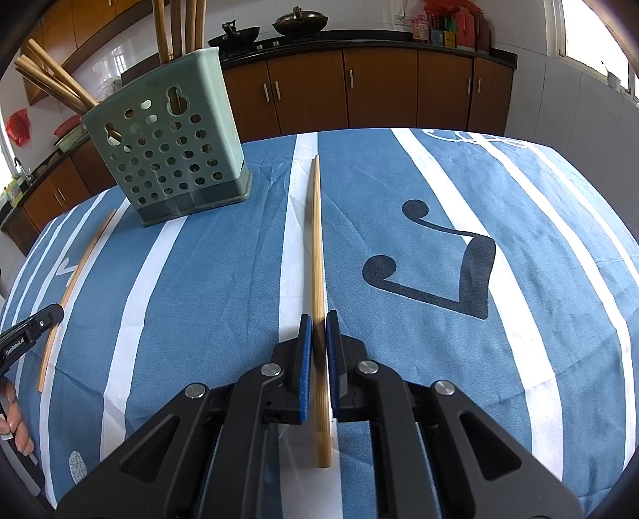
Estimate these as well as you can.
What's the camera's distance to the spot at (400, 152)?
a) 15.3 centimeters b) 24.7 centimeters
b
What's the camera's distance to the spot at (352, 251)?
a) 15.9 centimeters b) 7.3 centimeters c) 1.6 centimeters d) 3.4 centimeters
a
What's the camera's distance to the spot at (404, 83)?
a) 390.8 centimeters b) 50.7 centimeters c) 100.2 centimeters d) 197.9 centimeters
c
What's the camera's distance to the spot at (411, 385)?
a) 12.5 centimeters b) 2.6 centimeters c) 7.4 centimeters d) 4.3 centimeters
c
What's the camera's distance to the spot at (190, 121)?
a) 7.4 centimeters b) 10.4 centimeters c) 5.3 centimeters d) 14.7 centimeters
d
